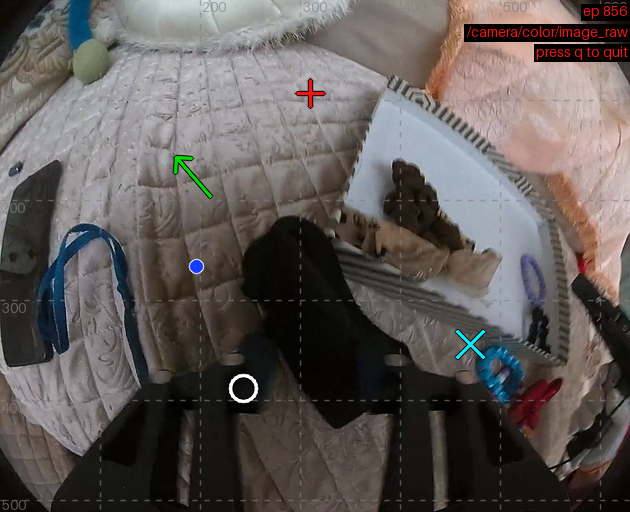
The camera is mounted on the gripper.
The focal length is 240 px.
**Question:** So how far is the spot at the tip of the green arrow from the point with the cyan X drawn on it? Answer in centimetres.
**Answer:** 25.8 cm

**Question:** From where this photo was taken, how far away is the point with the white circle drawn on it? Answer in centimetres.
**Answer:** The camera is 6.7 cm from the point with the white circle drawn on it.

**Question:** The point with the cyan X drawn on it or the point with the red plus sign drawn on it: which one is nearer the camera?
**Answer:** That's the point with the cyan X drawn on it.

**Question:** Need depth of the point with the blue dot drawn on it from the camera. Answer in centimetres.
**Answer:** About 12.2 cm.

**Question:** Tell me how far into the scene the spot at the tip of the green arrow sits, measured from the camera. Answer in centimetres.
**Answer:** Depth: 14.0 cm.

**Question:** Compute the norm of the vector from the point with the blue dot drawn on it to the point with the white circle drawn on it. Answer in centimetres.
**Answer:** approx 7.8 cm

